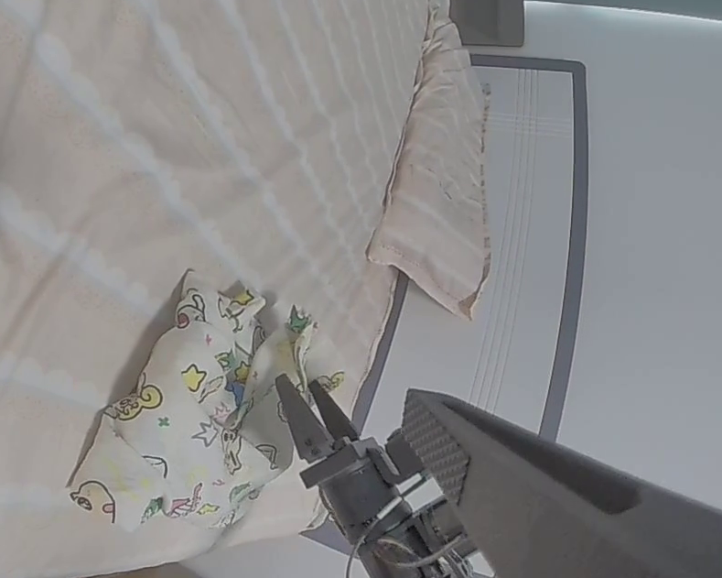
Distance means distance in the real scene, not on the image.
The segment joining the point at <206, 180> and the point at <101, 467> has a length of 23cm.
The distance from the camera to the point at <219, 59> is 32cm.
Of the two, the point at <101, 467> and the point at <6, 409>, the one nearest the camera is the point at <6, 409>.
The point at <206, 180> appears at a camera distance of 35cm.
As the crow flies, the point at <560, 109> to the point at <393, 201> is 81cm.
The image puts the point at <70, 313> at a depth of 25cm.
